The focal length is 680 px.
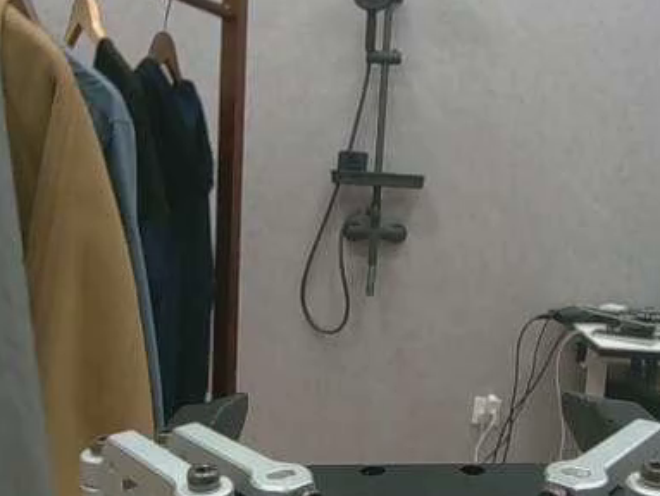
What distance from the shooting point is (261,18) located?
2.120m

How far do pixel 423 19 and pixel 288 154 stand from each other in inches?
23.11

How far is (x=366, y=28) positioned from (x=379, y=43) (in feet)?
0.267

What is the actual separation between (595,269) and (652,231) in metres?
0.212

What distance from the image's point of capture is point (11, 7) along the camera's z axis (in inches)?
28.11

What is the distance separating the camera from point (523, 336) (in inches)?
83.48

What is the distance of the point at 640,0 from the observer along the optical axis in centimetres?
200.8

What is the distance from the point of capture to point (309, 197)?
2.155m

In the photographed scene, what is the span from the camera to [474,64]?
2.072 metres

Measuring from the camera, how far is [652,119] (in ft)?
6.678

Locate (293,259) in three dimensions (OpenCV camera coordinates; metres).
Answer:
(-0.113, 0.035, 2.177)

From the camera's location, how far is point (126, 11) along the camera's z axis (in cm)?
215.7

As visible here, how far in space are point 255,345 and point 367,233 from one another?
1.720 ft

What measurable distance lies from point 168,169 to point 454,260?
1214mm

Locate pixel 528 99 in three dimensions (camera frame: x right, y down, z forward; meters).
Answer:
(0.614, -0.463, 2.066)

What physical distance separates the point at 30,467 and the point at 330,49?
174.6 cm

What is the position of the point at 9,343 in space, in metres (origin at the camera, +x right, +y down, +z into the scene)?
(-0.270, 0.081, 0.587)

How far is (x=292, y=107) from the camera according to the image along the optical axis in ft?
7.005
